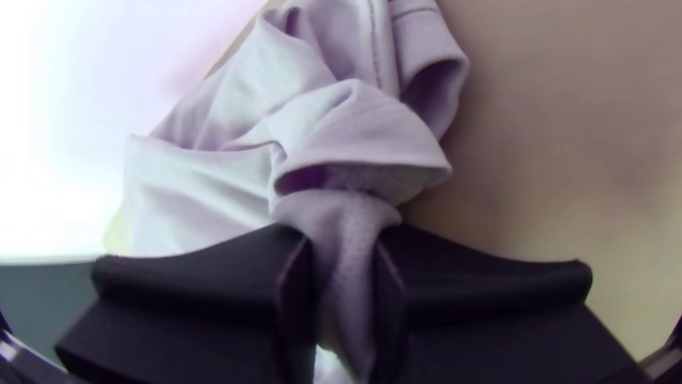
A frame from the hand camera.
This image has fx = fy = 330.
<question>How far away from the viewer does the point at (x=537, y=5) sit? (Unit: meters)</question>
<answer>0.069 meters</answer>
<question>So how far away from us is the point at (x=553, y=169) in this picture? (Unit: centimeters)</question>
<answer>7.5 centimeters</answer>
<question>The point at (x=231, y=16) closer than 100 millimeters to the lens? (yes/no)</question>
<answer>no</answer>
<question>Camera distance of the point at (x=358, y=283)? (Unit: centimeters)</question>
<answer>7.9 centimeters</answer>
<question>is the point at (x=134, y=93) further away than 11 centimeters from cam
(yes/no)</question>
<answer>yes</answer>
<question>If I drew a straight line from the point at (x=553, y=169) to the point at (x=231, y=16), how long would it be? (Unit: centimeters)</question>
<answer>18.7 centimeters</answer>
